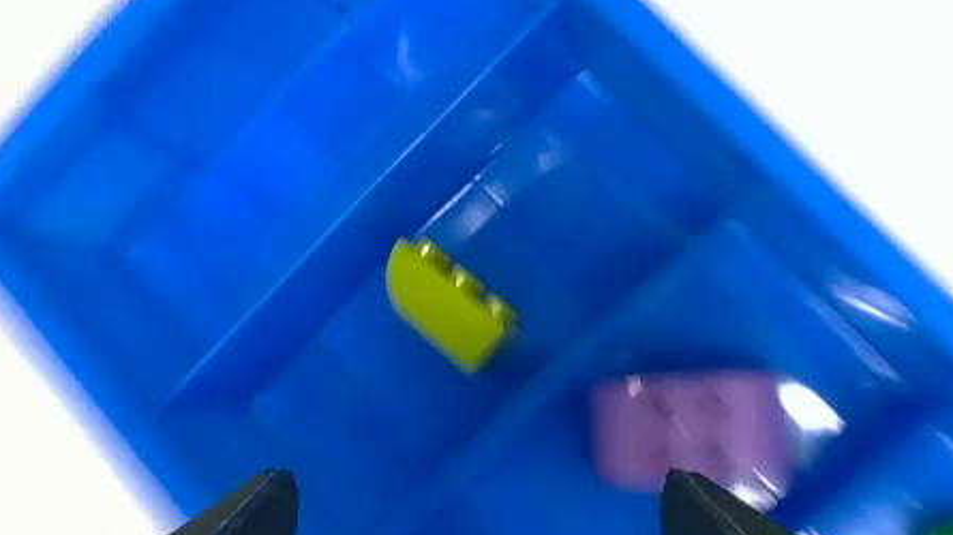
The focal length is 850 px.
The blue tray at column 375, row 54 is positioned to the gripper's left.
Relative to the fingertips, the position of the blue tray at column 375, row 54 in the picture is higher.
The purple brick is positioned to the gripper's right.
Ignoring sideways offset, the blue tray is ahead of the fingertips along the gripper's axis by 23.7cm.
